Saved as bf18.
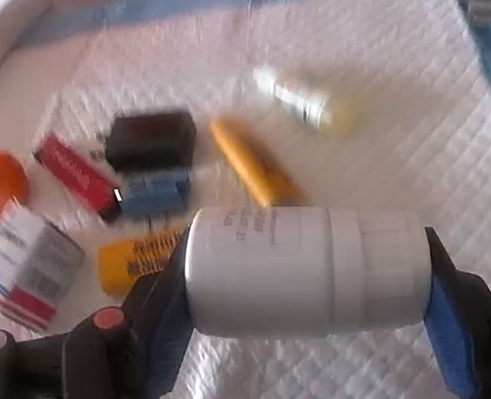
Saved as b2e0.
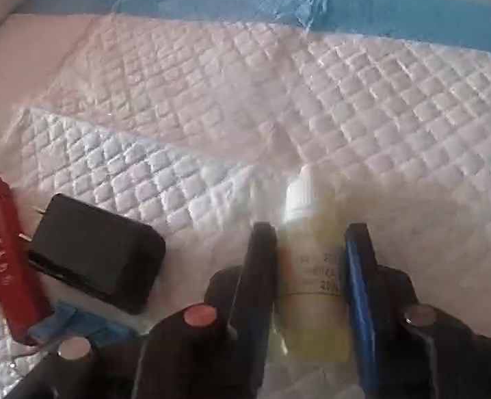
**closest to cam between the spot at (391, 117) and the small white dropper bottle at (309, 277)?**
the small white dropper bottle at (309, 277)

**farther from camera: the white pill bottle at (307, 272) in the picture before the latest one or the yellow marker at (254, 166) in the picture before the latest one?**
the yellow marker

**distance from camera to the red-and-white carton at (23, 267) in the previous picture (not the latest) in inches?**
roughly 6.5 in

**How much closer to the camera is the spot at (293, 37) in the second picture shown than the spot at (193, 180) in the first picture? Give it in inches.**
1.1 in

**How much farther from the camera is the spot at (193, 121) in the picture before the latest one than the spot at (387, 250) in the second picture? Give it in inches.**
3.4 in

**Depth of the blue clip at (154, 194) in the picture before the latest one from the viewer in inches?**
roughly 7.5 in

